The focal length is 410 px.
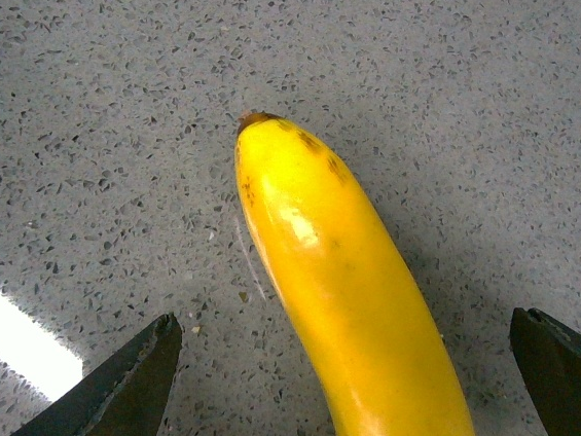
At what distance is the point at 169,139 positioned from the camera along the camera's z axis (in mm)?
145

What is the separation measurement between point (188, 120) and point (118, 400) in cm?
10.2

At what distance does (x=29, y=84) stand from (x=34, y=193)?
0.123 feet

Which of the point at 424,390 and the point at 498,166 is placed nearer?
the point at 424,390

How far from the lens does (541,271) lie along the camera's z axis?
0.166 m

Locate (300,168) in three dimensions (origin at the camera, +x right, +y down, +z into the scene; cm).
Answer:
(0.3, -1.3, 11.0)

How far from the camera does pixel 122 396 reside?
7.4 centimetres

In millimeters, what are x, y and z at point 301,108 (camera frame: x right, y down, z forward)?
(4, -42, 158)

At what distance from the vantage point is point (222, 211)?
143 millimetres

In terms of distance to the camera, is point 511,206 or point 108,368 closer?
point 108,368

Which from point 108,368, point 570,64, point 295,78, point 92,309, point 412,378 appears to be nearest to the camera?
point 108,368

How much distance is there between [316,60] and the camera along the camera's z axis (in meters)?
0.165

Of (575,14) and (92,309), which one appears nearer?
(92,309)

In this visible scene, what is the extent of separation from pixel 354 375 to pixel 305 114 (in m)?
0.098

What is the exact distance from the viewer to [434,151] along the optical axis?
167 millimetres

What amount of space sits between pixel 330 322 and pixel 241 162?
0.165 ft

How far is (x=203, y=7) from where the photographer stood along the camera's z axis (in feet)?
0.525

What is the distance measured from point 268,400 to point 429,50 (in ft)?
0.513

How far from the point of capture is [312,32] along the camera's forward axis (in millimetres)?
168

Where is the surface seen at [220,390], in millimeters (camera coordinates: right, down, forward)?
(-22, 54, 127)

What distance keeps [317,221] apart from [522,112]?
134 mm

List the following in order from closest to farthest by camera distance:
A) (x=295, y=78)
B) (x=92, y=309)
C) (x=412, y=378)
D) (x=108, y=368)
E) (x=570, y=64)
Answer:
(x=108, y=368) → (x=412, y=378) → (x=92, y=309) → (x=295, y=78) → (x=570, y=64)

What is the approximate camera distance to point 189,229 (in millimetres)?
140
